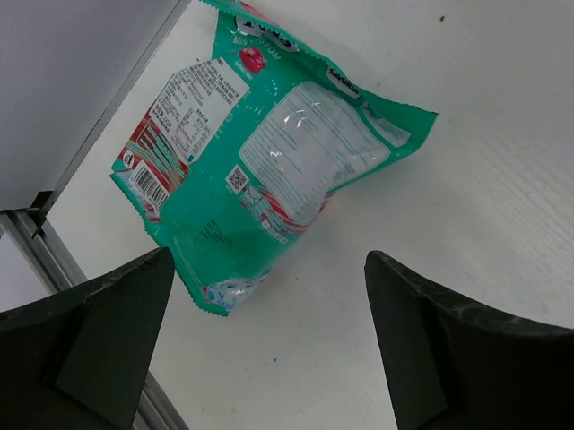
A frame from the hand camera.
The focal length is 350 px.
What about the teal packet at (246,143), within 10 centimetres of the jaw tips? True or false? true
